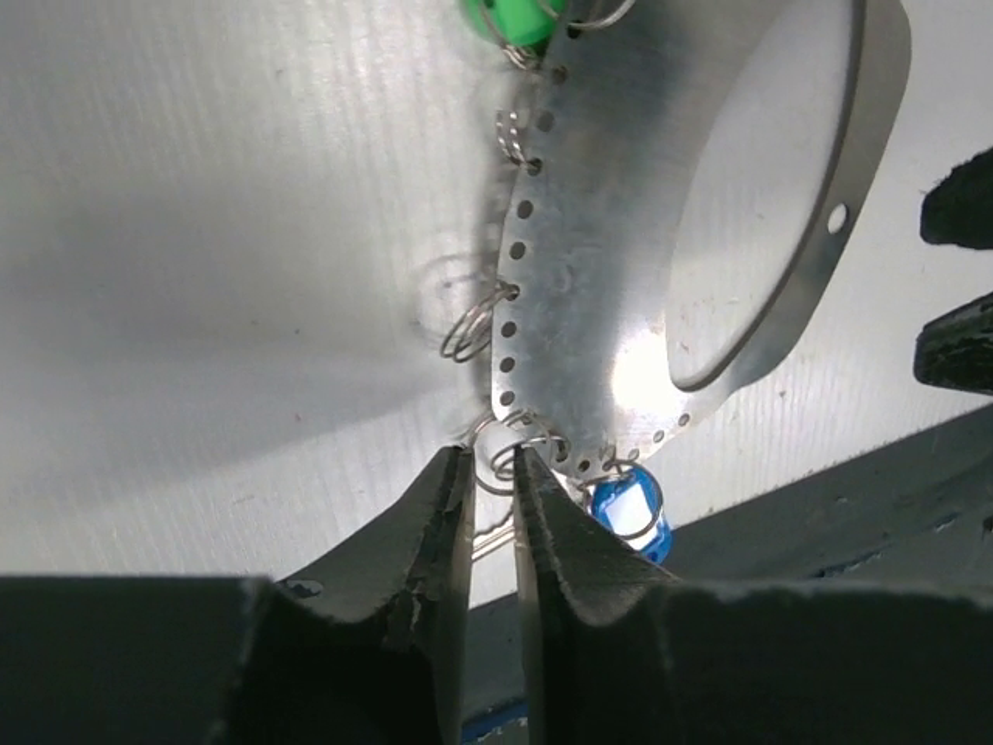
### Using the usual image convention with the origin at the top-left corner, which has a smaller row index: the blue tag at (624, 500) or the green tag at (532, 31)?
the green tag

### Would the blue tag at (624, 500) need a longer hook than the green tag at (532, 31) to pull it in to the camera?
yes

